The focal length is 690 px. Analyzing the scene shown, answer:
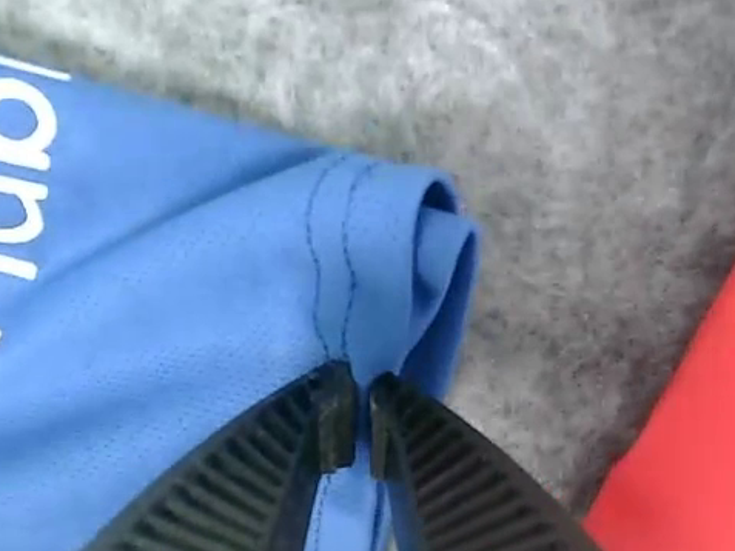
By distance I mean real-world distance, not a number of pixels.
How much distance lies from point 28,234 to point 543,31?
0.10 m

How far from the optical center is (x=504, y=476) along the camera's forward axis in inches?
3.87

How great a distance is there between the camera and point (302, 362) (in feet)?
0.43

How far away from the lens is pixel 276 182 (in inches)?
4.84

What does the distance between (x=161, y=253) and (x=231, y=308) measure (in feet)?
0.05

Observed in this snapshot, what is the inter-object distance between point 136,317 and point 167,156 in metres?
0.03

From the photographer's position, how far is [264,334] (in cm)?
12.8

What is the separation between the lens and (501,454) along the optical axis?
103 millimetres

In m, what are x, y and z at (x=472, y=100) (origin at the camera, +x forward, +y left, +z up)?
(0.129, -0.020, 0.033)

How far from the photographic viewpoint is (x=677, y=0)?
0.12 m

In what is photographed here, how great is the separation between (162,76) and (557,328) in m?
0.09

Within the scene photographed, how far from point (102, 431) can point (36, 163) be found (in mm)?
50

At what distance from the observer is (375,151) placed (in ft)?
0.43

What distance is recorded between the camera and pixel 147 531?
0.290 feet

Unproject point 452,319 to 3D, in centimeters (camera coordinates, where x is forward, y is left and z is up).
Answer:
(12.8, -1.6, -0.8)

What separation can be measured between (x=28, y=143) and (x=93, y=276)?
0.083 feet

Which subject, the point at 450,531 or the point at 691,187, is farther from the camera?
the point at 691,187

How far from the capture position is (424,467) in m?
0.10

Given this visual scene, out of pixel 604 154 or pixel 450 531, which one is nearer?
pixel 450 531

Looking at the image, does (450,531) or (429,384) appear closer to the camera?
(450,531)

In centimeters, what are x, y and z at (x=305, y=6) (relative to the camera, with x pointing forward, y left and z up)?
(12.6, 1.1, 4.8)
